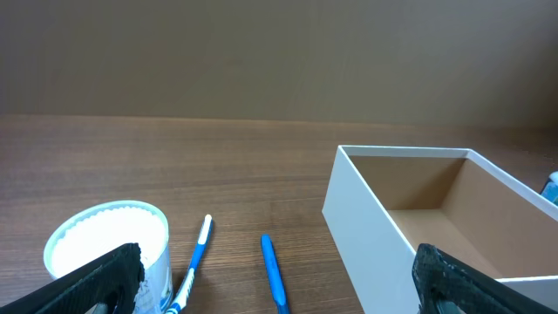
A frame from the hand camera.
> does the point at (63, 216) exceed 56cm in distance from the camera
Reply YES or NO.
NO
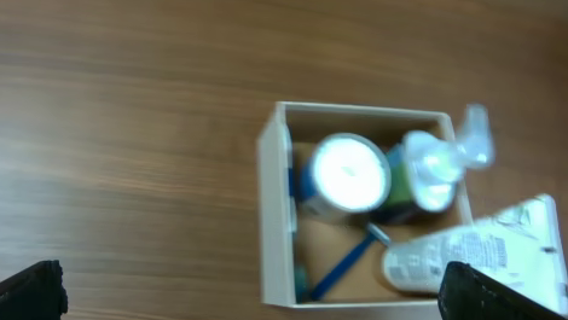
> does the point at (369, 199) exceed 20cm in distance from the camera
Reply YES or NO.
YES
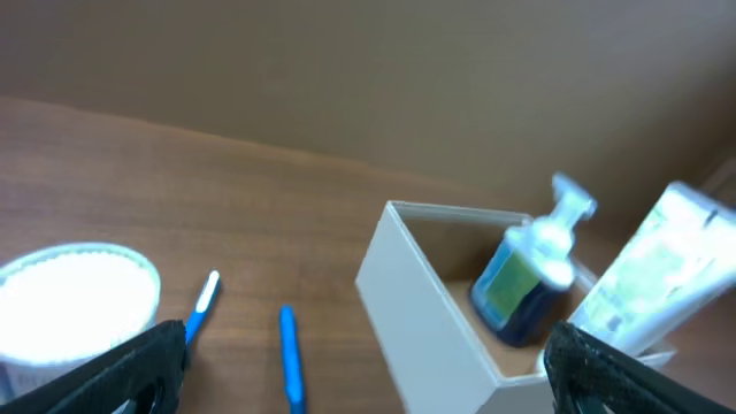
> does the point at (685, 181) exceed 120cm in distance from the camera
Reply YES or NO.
NO
